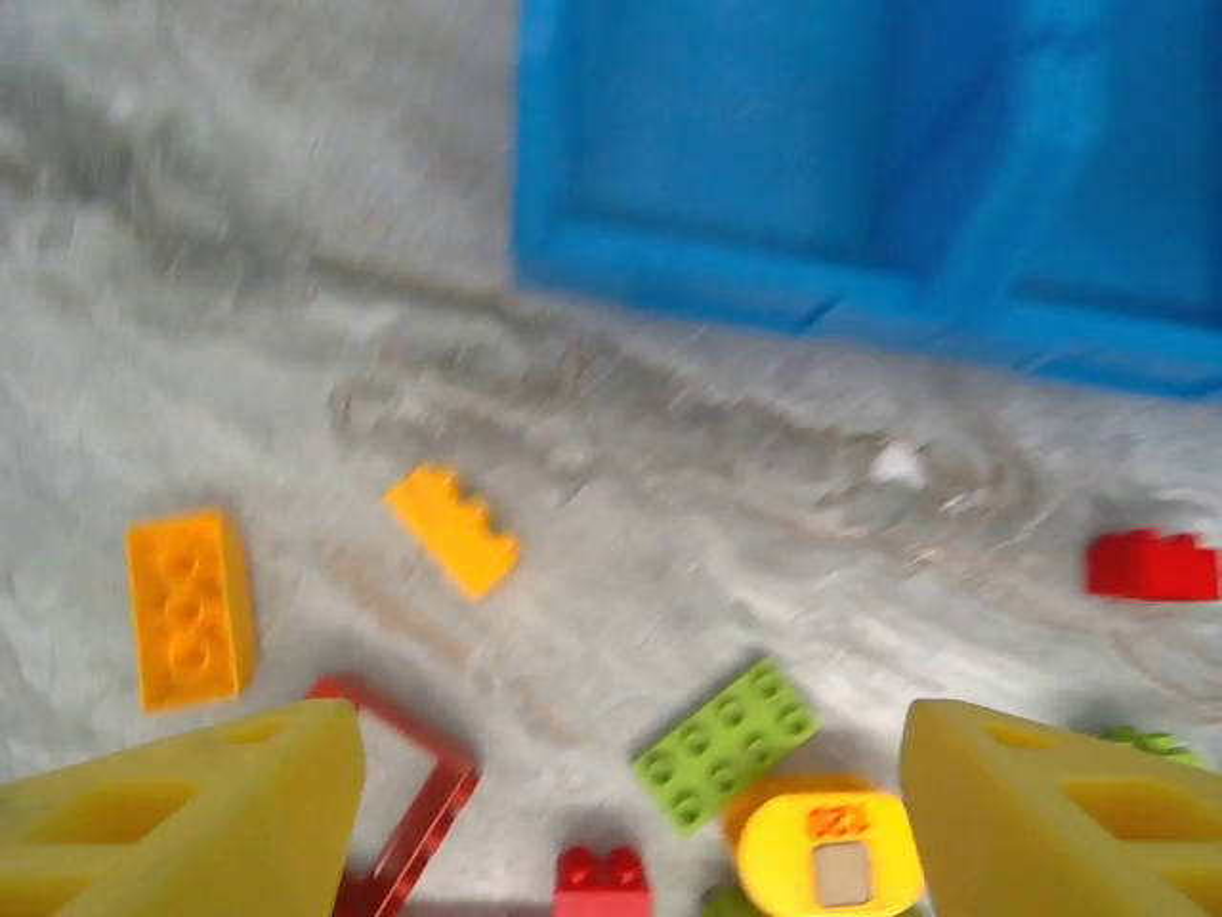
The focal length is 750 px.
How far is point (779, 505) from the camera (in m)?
0.29
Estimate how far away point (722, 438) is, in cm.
29.8
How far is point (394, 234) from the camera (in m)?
0.31
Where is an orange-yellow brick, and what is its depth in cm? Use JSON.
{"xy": [197, 644], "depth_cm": 25.0}
